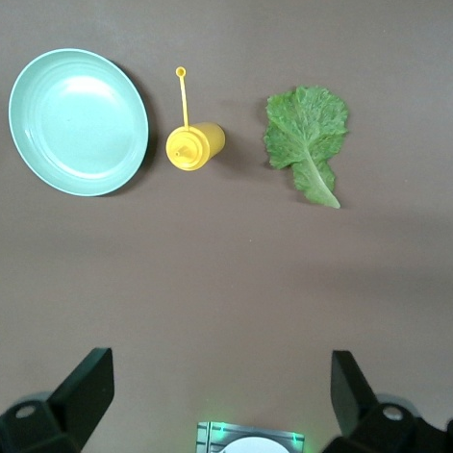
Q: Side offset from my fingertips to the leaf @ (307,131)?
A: right 0.090 m
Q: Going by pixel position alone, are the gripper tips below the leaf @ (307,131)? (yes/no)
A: yes
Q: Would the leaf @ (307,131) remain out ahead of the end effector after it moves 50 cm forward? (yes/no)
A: no
